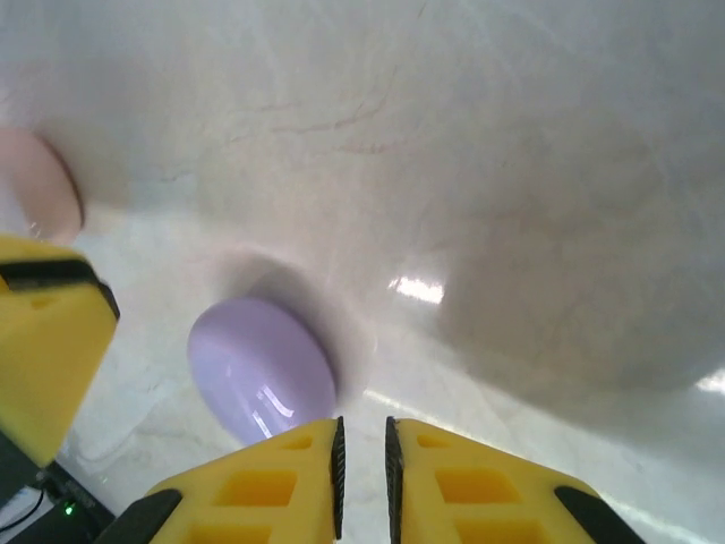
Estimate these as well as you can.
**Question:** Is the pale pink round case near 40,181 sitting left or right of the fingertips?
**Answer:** left

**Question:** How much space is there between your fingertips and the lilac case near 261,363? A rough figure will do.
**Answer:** 4 centimetres

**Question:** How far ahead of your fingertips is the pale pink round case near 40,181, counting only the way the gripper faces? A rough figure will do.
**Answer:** 9 centimetres

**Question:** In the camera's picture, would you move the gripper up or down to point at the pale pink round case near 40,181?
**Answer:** up

